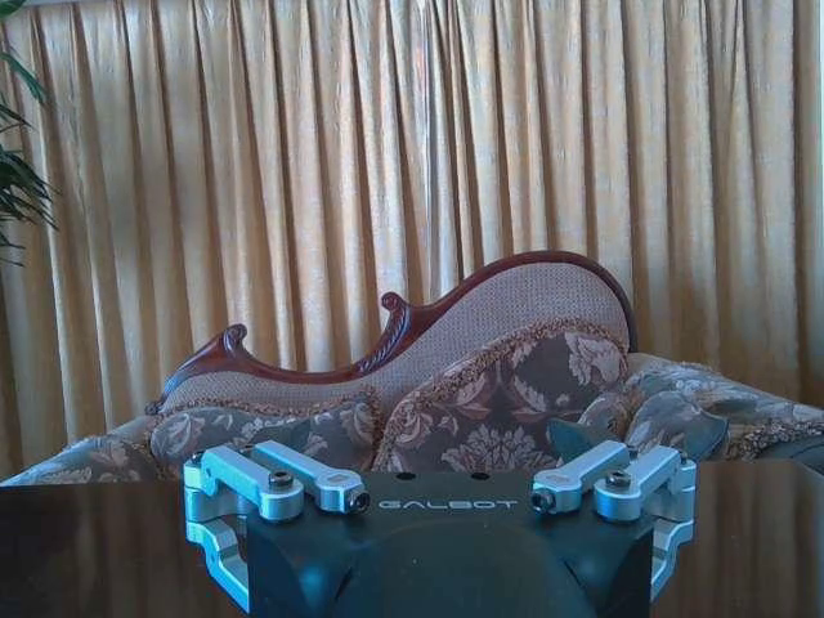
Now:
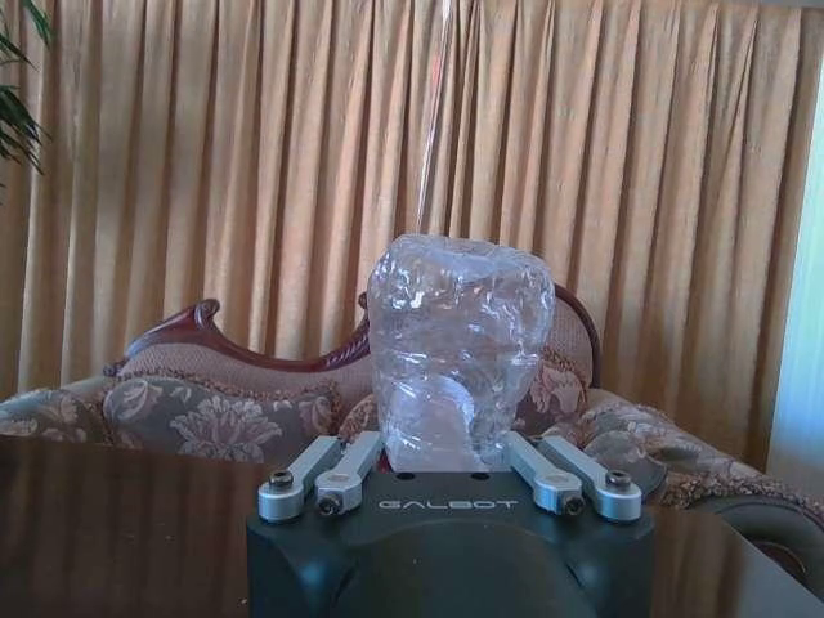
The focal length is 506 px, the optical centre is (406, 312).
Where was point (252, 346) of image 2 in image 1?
[284, 365]
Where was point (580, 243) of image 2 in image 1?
[594, 210]
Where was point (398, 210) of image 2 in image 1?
[406, 207]
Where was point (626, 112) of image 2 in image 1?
[620, 69]
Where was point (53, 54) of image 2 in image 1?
[49, 113]
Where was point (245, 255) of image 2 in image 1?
[262, 276]
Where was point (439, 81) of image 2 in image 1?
[426, 72]
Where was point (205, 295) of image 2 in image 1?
[230, 322]
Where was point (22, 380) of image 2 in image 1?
[70, 431]
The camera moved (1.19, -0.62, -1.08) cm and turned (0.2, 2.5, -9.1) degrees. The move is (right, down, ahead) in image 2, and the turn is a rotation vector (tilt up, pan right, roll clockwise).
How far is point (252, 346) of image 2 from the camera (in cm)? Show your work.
Match in image 1: (284, 365)
Lens distortion: small
Without the rotation = (284, 365) rotated by (-0.2, -2.5, 9.1) degrees = (253, 345)
Shift in x = 253 - 252 = 1 px, too small to triangulate
Depth by eye ≈ 226.3 cm
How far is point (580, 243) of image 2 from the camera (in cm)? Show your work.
Match in image 1: (594, 210)
Lens distortion: small
Without the rotation = (594, 210) rotated by (-0.2, -2.5, 9.1) degrees = (583, 242)
Shift in x = 583 - 580 = 3 px, too small to triangulate
Depth by eye ≈ 226.4 cm
